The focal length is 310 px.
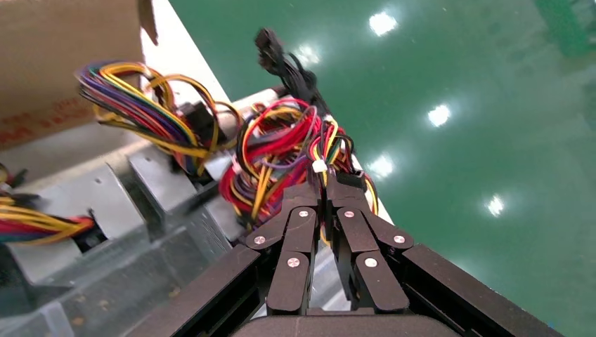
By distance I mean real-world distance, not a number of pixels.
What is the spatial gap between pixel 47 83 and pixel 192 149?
20.0 cm

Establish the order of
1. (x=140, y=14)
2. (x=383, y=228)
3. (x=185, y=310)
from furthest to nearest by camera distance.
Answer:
(x=140, y=14), (x=383, y=228), (x=185, y=310)

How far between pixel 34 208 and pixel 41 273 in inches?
1.94

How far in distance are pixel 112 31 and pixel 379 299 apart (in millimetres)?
357

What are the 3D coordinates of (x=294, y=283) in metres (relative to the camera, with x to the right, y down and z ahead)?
(-0.002, 0.030, 0.082)

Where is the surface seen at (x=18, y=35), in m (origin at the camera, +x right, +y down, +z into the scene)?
(-0.233, -0.113, 0.252)

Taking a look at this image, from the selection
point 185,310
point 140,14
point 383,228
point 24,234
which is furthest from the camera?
point 140,14

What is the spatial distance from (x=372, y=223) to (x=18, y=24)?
31.8 cm

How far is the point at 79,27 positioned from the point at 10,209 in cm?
17.8

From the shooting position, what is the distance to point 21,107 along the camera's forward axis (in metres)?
0.319

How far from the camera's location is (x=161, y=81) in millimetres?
263

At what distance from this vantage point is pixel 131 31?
323 mm

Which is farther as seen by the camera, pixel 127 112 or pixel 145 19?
pixel 145 19

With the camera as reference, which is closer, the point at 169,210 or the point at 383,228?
the point at 383,228

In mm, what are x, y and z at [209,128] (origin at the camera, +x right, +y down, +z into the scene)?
(-76, -36, 258)

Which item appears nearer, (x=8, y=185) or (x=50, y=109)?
(x=8, y=185)

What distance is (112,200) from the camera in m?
0.260

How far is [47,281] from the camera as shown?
24.0cm

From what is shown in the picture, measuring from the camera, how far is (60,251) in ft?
0.768

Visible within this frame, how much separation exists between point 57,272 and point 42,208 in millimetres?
50

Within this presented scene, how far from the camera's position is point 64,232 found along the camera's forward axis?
22.7cm

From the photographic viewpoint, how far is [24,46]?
0.264 m

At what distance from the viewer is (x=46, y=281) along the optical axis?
0.235 m
